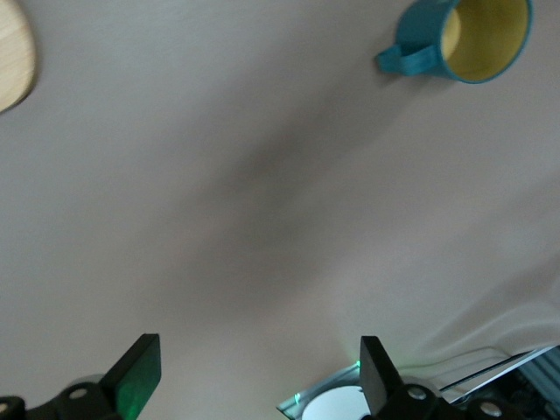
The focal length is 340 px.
The along-axis distance from the fingertips to the cup at (x=467, y=41) works out to 8.1 in.
For alignment with the cup at (x=467, y=41), the direction of travel is right.
The distance separating the handle at (x=391, y=61) from the fingertips is 11.8 in.
